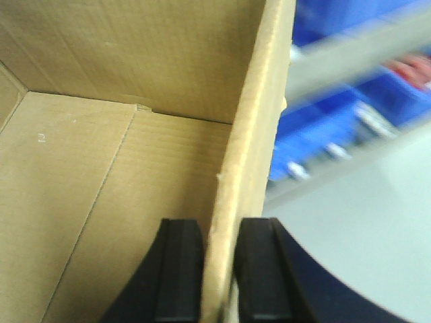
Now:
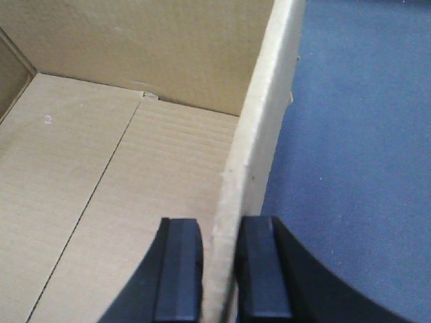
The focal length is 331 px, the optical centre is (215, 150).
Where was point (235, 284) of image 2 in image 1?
moved
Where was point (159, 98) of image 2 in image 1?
[152, 110]
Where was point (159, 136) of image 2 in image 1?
[155, 150]
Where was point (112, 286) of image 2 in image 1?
hidden
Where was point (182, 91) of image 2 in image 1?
[177, 104]
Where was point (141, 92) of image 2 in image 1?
[135, 105]
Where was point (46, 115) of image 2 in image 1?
[39, 133]
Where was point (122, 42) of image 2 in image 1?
[114, 58]
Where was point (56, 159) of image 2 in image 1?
[51, 177]
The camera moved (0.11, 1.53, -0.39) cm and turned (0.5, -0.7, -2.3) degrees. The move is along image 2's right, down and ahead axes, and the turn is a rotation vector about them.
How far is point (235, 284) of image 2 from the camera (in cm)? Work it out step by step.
In image 1: it moved, so can't triangulate
Depth by eye ~ 9.7 cm
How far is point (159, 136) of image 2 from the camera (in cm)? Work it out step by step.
In image 1: (155, 150)
Lens distortion: small
Corrected for the turn = (155, 150) rotated by (-0.5, 0.7, 2.3) degrees = (159, 151)
Disparity in y = 151 - 136 = 15 px
Pixels from centre = 151 - 150 = 1 px
Depth = (focal length * move down - pixels from centre * move ahead) / disparity = (331 * 1.53 - 1 * (-0.39)) / 15 = (506.43 - (-0.39)) / 15 = 506.82 / 15 = 33.8 cm
